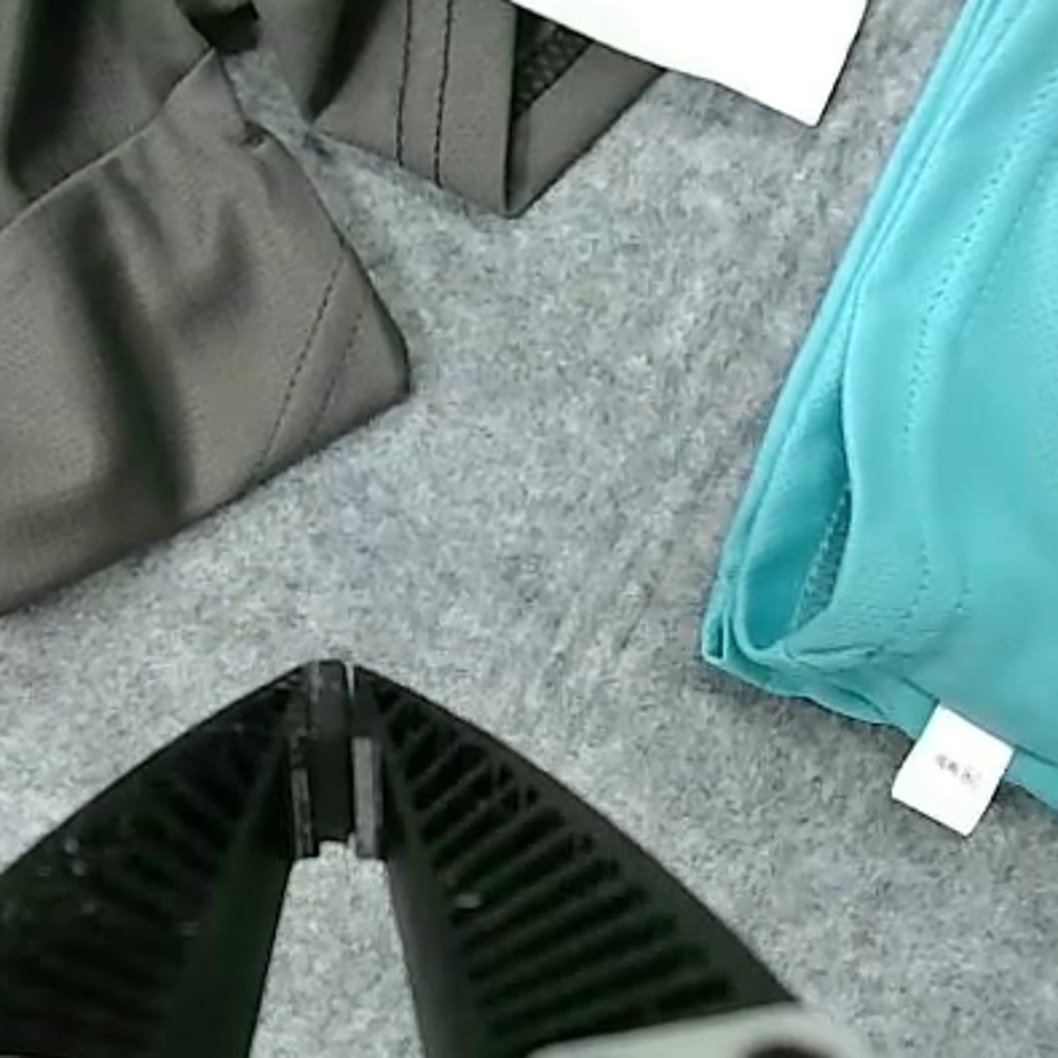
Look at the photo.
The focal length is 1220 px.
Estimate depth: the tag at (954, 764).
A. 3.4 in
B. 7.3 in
B. 7.3 in
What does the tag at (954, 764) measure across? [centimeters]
1.4 cm
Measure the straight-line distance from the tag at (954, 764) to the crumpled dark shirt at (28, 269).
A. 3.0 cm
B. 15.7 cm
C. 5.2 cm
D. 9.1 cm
B. 15.7 cm
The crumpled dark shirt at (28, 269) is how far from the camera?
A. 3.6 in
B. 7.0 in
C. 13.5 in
B. 7.0 in
